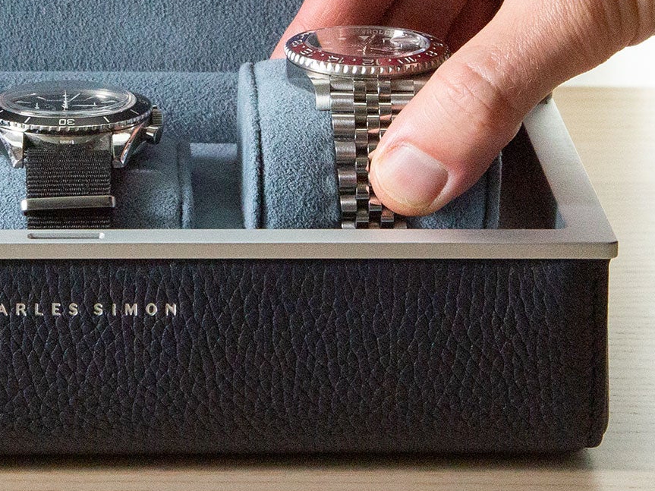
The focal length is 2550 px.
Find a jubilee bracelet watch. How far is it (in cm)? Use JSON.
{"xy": [361, 99], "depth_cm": 60.3}
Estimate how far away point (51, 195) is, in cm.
59.2
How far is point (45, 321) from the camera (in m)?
0.56
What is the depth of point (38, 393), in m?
0.56
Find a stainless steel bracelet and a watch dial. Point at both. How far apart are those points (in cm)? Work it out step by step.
Stainless steel bracelet: at (361, 138), depth ≈ 60.0 cm
Watch dial: at (366, 50), depth ≈ 61.4 cm
Gap across the image ≈ 2.0 cm
Depth gap = 61.4 - 60.0 = 1.4 cm
Straight-line distance = √(gap across the image² + depth gap²) = √(2.0² + 1.4²) = 2.4 cm
